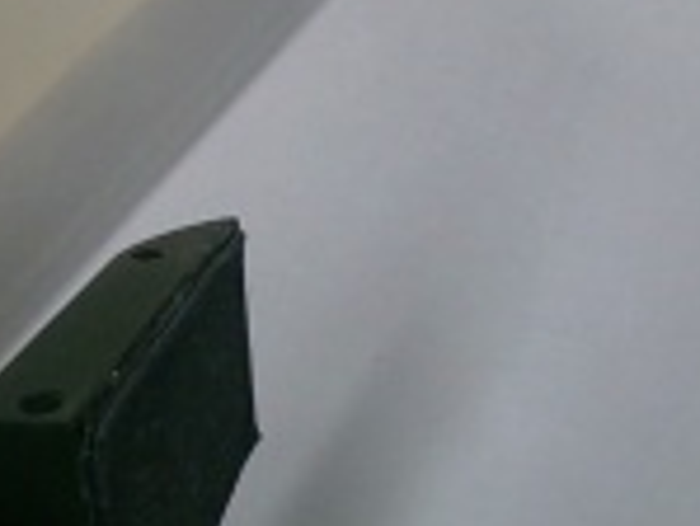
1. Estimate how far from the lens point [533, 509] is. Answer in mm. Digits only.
155
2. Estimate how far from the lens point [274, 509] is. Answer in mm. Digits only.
151
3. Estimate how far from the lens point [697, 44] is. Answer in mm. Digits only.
199
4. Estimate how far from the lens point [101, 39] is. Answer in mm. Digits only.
173
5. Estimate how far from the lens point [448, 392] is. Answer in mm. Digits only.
162
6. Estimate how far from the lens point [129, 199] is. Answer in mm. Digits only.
169
